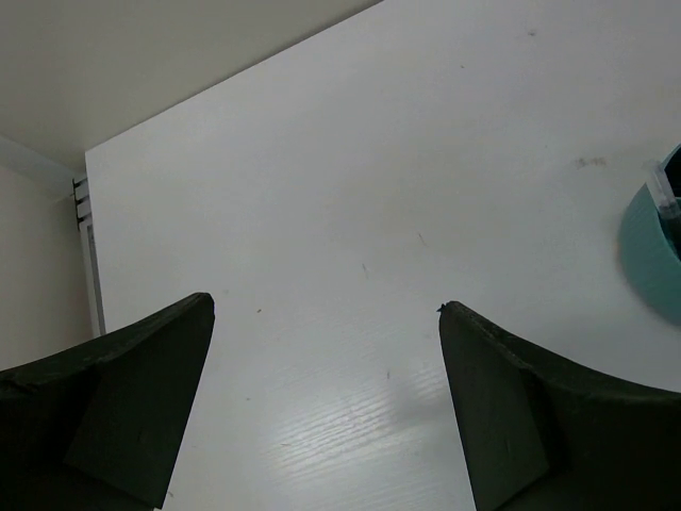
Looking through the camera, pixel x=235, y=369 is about 425 mm away.
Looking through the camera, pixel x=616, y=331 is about 347 mm away.
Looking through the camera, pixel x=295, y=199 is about 468 mm away.
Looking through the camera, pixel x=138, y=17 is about 445 mm away.
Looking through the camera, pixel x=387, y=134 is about 462 mm away.
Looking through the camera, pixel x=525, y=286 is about 378 mm away.
